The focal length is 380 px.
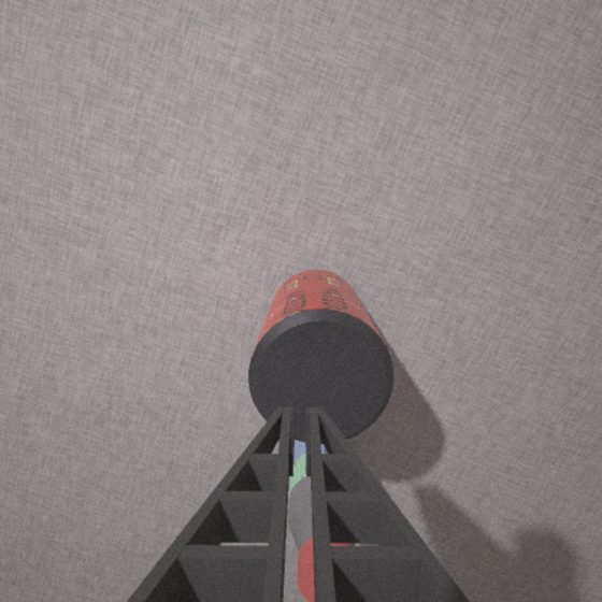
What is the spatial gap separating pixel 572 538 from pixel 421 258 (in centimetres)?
28.4

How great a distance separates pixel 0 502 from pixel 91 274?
0.23 m

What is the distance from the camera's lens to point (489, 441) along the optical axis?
310 millimetres

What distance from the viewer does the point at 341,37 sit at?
24.5 centimetres

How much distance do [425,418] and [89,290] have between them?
279 mm

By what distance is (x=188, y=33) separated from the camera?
0.806ft

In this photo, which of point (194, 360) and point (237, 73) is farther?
point (194, 360)

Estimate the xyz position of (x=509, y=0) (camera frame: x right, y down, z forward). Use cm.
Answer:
(13.0, -18.8, 23.8)

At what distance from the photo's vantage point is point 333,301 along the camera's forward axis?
18.1 cm

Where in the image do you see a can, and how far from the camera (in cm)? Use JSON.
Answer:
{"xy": [320, 356], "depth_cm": 16.6}

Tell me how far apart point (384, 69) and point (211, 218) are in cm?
15.2

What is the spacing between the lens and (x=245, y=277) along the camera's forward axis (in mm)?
282

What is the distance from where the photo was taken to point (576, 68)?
0.809 ft

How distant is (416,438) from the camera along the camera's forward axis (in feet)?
1.02

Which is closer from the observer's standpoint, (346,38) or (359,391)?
(359,391)

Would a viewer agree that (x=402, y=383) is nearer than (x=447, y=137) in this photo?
No

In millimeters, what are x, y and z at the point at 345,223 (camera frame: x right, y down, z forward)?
(32, -56, 272)

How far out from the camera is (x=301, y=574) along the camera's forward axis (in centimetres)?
18.4
